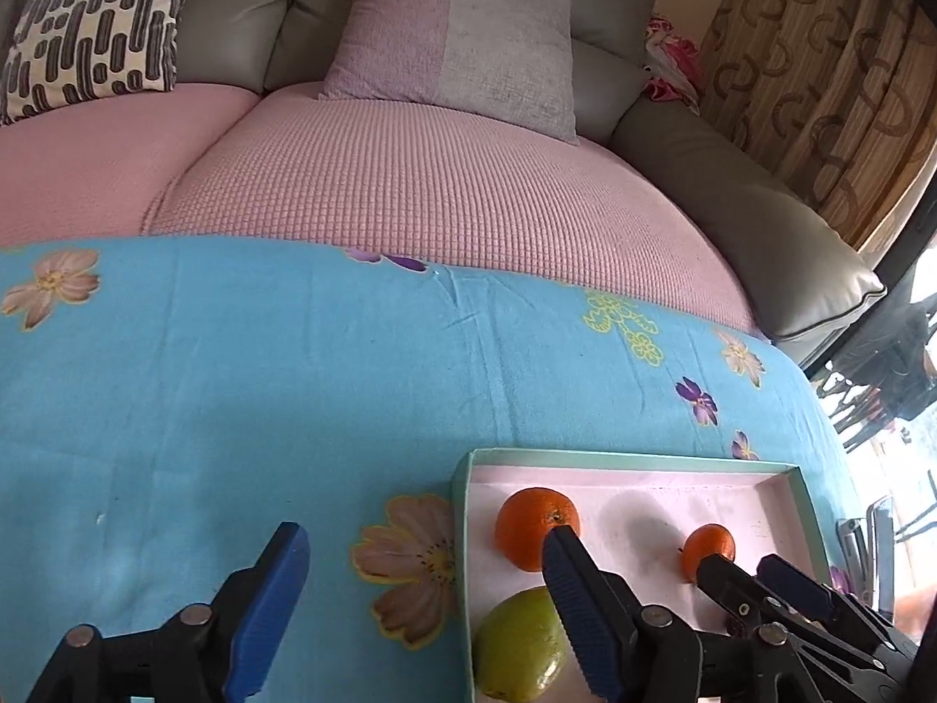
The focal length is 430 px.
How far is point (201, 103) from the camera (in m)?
0.461
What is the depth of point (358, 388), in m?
0.222
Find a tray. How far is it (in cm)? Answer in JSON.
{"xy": [637, 504], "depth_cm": 22.0}
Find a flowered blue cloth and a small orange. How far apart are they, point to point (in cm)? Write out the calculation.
Flowered blue cloth: pixel (86, 432), depth ≈ 16.8 cm
Small orange: pixel (528, 514), depth ≈ 17.4 cm
Offset in the image plane ≈ 21.7 cm
Depth offset = 17.4 - 16.8 = 0.6 cm
Straight-line distance = √(offset in the image plane² + depth offset²) = √(21.7² + 0.6²) = 21.7 cm
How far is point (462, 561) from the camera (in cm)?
16.0
